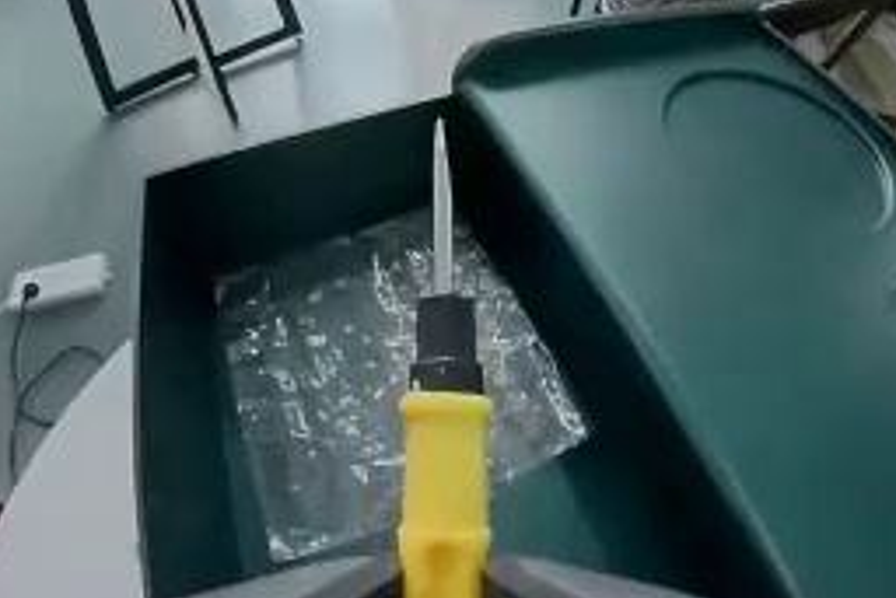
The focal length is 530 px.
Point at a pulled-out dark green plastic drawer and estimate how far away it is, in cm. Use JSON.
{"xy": [173, 365], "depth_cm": 15.2}
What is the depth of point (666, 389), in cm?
11.7
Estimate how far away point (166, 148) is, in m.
1.37
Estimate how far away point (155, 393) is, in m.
0.14
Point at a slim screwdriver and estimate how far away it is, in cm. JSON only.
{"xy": [435, 540], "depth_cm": 9.4}
